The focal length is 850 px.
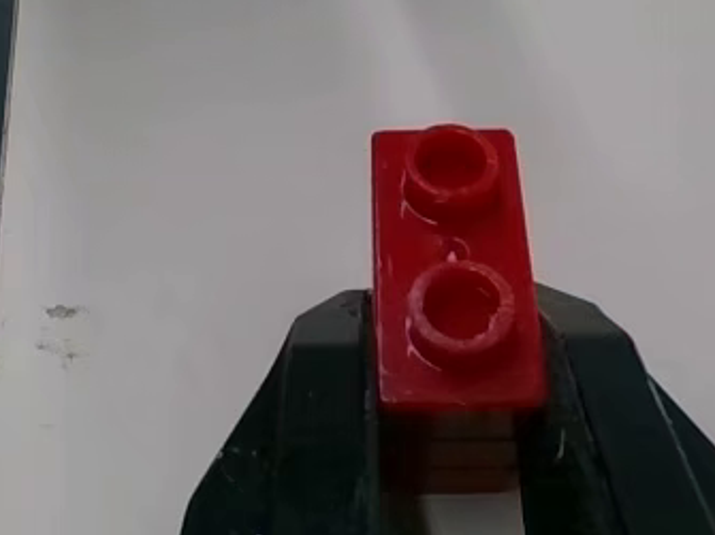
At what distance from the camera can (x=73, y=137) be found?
0.13 m

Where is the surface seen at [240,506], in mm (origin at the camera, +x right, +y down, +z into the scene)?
(-9, 18, 66)

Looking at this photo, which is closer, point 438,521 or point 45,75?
point 438,521

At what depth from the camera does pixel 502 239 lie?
83 millimetres

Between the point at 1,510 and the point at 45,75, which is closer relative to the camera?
the point at 1,510

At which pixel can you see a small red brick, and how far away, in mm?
(453, 269), 77 mm

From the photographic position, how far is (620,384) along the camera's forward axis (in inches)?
2.96

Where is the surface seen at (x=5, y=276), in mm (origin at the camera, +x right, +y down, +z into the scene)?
(-50, 1, 118)

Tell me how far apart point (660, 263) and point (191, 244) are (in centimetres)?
6.5

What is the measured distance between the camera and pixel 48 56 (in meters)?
0.14

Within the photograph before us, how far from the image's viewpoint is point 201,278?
11.6 centimetres

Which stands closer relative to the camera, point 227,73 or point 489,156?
point 489,156

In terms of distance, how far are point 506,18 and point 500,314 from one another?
0.08 metres

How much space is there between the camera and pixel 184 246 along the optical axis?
0.390 ft

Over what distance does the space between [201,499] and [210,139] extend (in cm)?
7.3

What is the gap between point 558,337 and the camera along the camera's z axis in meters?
0.08

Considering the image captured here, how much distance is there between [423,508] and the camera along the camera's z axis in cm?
9.8

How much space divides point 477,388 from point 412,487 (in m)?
0.02
